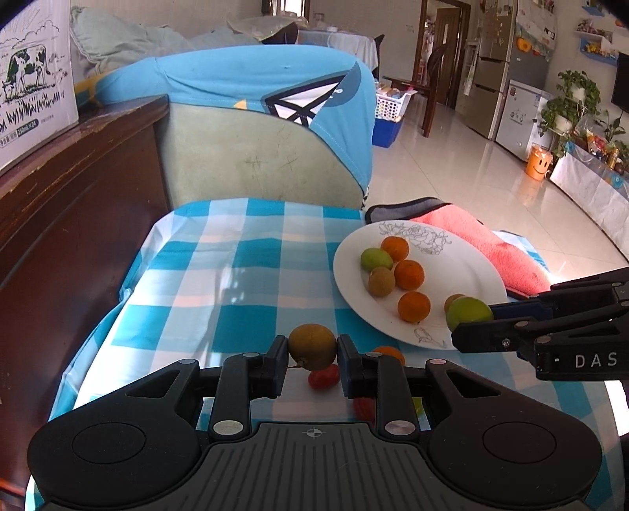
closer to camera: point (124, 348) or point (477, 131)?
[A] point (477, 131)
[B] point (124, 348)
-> [B]
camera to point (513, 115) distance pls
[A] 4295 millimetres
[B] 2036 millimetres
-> [B]
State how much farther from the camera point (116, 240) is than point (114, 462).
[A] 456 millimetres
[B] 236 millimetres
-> [B]
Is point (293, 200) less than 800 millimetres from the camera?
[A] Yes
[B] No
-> [A]
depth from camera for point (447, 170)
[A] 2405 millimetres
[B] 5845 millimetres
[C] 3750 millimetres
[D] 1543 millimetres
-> [D]
